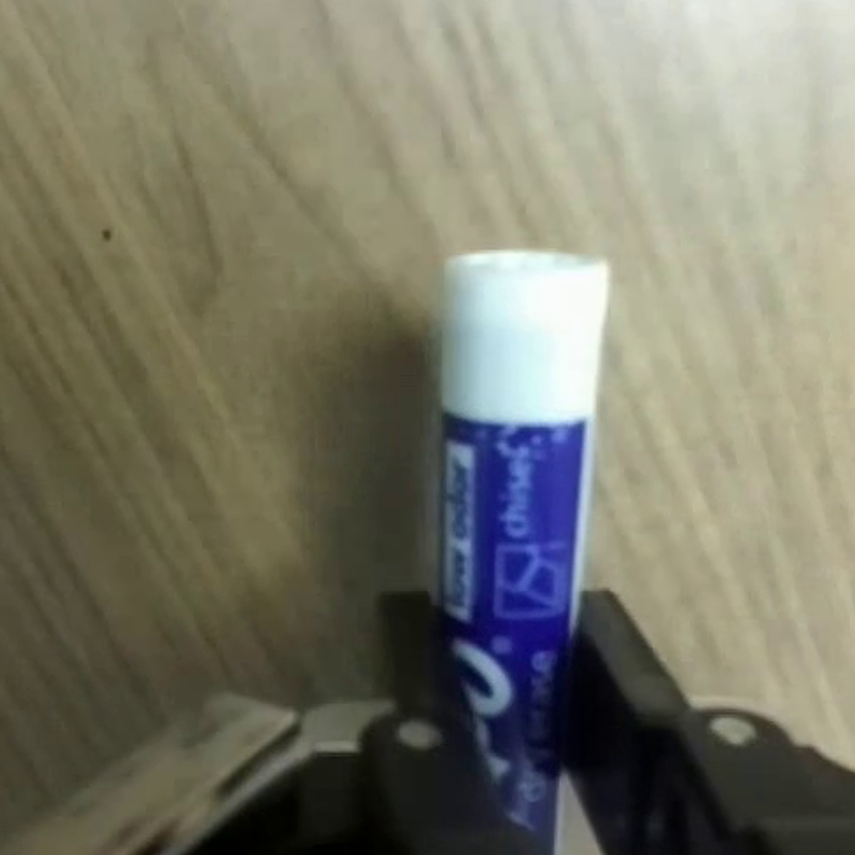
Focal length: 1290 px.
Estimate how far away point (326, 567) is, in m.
0.19
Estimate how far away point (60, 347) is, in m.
0.18
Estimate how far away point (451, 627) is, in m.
0.16
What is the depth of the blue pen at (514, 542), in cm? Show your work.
Actual size ≈ 1.7 cm
Endpoints: (442, 536), (584, 548)
Size in pixels = √((584 - 442)² + (548 - 536)²) = 143 px
Distance = focal length × actual size / size in pixels = 1290 × 1.7 / 143 = 15.3 cm
